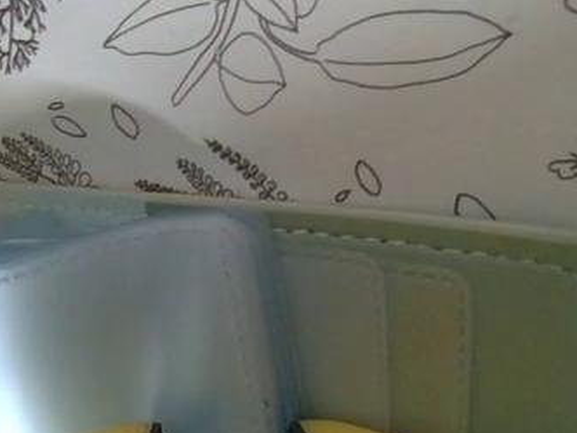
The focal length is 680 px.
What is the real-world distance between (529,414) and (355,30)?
0.049 meters

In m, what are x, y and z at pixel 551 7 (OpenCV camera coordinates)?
(0.026, -0.020, 0.068)

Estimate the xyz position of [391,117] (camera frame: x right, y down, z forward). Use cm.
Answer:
(1.2, -1.1, 7.8)

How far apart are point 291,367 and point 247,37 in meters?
0.043

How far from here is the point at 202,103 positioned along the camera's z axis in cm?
8.6

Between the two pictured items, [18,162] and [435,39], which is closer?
[435,39]

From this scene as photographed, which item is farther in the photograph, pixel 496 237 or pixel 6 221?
pixel 6 221

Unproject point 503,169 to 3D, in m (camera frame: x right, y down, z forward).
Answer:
(0.023, -0.005, 0.075)

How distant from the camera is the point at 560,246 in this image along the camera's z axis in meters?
0.076

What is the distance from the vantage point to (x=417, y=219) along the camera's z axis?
81 mm

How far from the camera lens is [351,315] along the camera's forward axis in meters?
0.088

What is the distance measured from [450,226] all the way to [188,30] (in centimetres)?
4.0

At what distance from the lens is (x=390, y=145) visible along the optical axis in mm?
79

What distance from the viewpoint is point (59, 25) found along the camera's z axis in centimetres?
9.1

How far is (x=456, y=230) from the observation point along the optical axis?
3.13 inches

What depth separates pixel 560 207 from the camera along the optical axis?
2.93 inches

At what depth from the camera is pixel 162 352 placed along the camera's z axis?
0.090 metres

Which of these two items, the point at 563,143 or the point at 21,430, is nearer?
the point at 563,143

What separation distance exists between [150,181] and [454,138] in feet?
0.136

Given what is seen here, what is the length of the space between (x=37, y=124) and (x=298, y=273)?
0.045 meters
